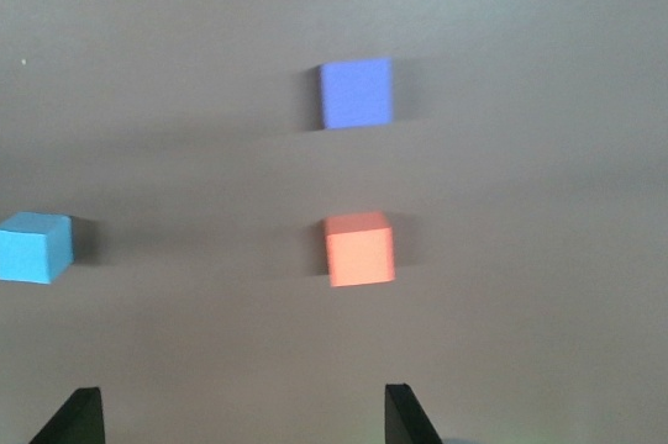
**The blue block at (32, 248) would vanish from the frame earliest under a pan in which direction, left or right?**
right

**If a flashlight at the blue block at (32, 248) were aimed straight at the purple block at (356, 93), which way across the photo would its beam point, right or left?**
right

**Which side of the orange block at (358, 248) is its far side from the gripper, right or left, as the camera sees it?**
right

